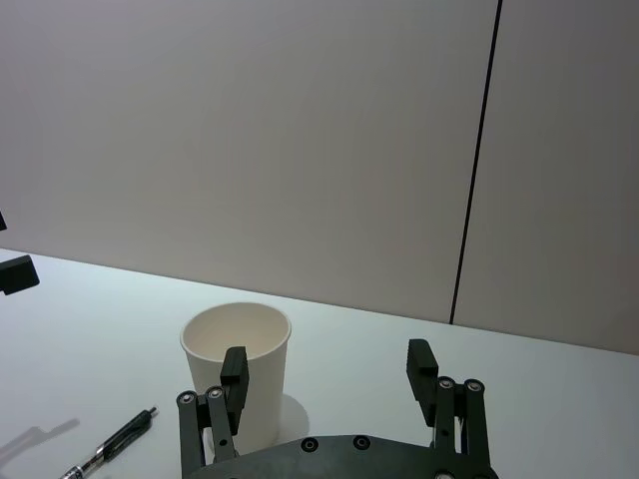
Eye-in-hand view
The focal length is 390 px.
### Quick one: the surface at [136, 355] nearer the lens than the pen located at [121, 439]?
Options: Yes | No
No

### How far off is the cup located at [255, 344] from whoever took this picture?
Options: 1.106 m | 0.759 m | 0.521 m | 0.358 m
0.358 m

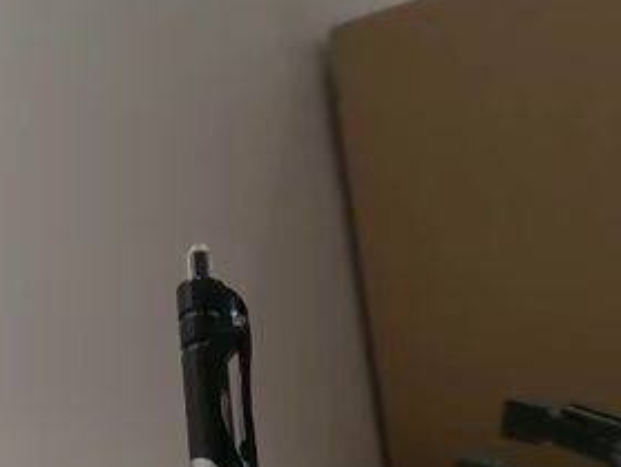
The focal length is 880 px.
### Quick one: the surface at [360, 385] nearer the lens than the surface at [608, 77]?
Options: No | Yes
No

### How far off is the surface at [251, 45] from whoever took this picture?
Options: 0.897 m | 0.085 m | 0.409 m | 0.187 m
0.897 m

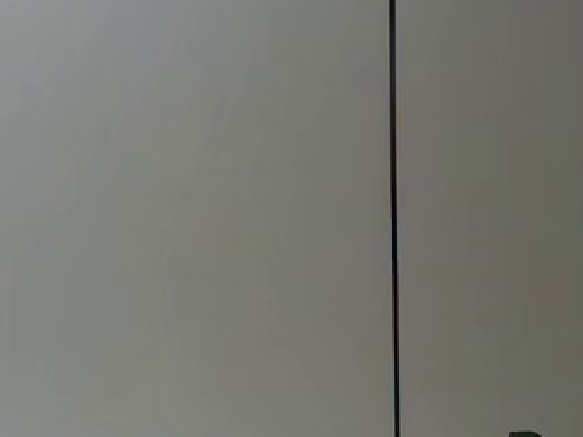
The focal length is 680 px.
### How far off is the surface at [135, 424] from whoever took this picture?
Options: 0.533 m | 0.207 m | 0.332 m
0.533 m

